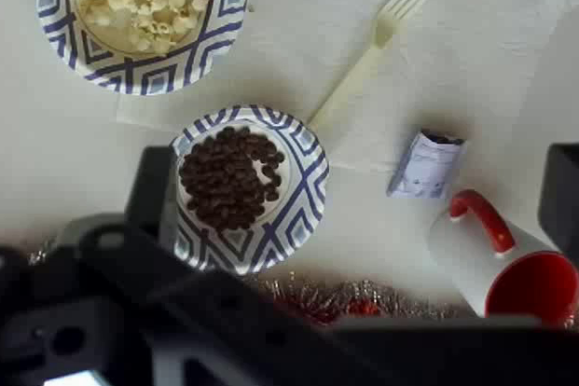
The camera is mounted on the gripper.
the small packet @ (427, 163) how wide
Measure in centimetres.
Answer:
5.0
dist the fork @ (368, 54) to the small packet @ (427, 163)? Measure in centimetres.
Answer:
11.4
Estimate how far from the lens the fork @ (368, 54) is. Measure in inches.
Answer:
22.8
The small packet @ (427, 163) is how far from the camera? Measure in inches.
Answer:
23.8
